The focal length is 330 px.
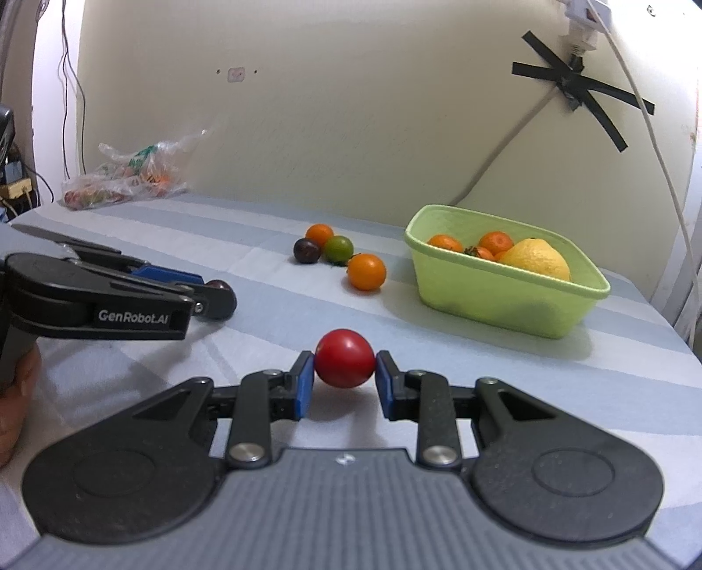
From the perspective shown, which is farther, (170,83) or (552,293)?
(170,83)

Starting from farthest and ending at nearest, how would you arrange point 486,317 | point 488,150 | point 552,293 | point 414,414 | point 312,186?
1. point 312,186
2. point 488,150
3. point 486,317
4. point 552,293
5. point 414,414

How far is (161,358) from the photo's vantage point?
0.179 m

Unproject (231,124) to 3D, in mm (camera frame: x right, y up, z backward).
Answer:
(-195, 263, -472)

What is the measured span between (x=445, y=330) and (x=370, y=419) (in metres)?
0.101

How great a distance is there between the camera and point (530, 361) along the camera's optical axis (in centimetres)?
19.8

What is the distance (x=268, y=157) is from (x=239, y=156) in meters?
0.056

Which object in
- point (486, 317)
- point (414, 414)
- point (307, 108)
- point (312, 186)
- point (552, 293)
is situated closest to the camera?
point (414, 414)

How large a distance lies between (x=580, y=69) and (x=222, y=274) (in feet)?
1.689

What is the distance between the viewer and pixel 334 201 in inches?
19.02

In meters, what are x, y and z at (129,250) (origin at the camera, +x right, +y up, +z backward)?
(-0.265, 0.038, -0.326)

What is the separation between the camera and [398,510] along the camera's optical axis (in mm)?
41

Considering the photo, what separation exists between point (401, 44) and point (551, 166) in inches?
10.43

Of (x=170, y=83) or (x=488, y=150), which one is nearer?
(x=488, y=150)

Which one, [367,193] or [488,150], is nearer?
[488,150]

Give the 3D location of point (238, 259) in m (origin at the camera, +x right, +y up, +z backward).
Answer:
(-0.112, 0.023, -0.317)

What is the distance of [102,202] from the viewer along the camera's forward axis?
0.459m

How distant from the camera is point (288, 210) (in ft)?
1.638

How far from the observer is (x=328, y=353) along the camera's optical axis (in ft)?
0.431

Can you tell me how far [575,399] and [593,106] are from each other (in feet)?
1.281

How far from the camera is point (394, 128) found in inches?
16.11

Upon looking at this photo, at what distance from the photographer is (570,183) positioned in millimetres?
362

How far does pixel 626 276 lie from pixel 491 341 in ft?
1.260
